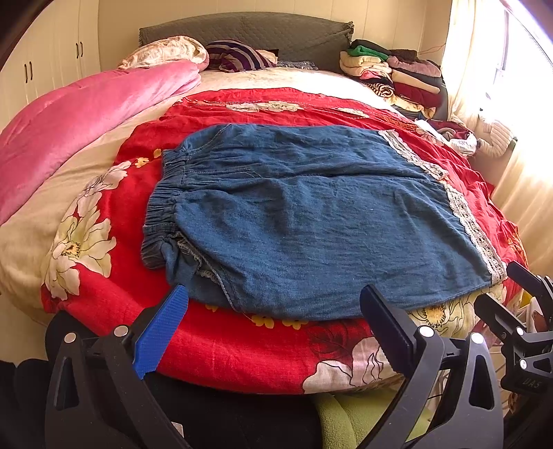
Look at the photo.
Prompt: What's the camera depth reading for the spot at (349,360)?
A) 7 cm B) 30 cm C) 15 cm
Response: C

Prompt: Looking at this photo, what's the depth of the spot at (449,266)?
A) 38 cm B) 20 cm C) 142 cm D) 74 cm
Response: B

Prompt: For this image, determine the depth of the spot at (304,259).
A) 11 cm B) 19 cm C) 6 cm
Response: B

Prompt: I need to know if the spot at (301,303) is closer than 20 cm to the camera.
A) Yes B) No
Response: A

